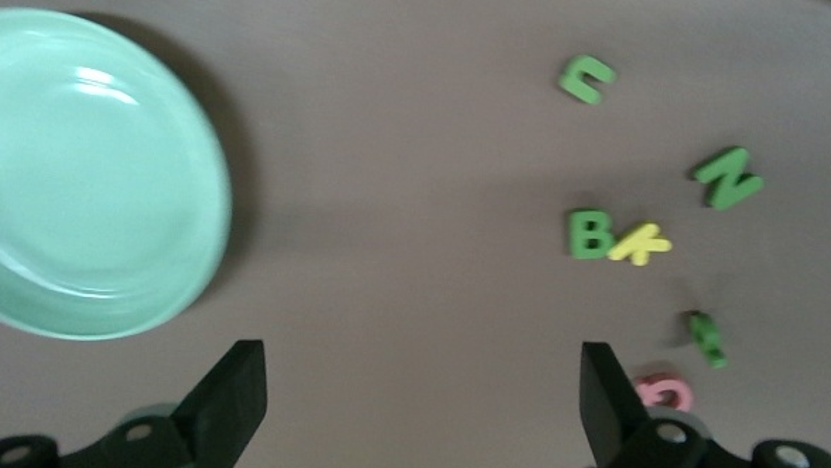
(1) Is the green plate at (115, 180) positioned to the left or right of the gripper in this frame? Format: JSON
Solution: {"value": "left"}
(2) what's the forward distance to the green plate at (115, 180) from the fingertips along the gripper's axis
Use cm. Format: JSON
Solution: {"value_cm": 18}
